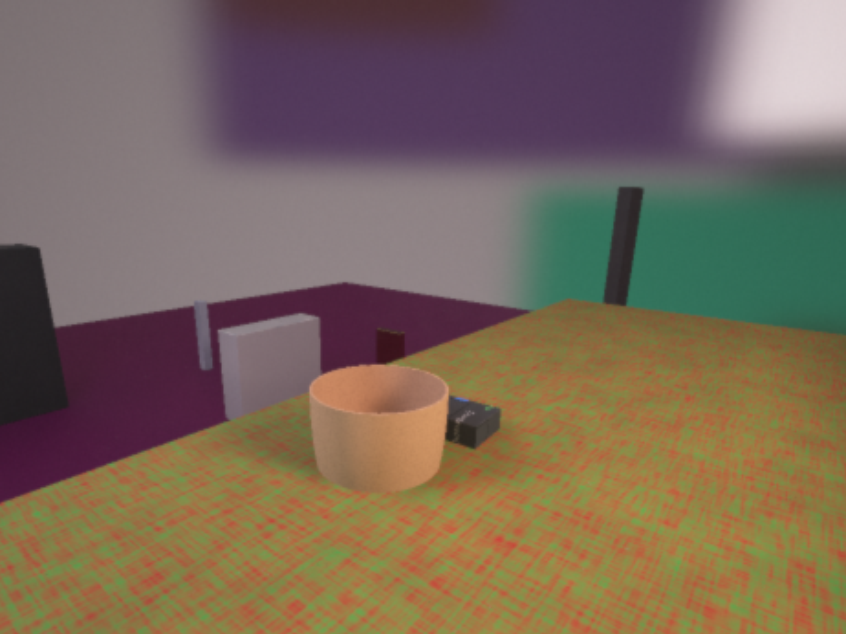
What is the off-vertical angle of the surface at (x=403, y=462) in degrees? 5°
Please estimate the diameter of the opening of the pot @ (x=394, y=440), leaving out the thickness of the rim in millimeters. 118 mm
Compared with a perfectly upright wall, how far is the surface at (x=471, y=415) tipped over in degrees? 89°
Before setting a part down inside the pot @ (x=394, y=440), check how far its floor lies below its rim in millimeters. 63 mm
